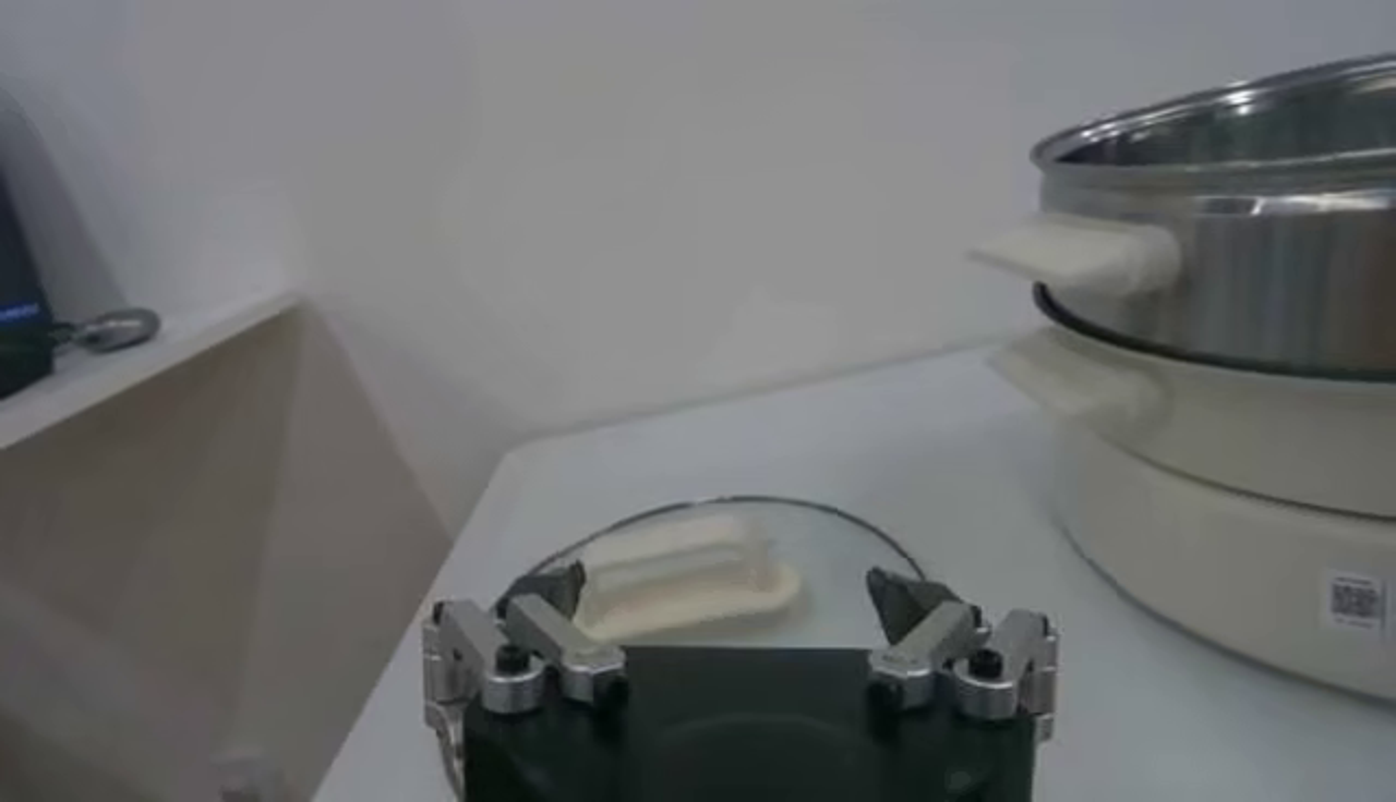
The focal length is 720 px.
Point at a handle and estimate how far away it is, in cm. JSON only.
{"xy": [1106, 258], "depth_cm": 26.6}
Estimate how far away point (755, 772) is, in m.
0.123
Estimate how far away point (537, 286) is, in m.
0.700
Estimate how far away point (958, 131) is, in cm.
63.3
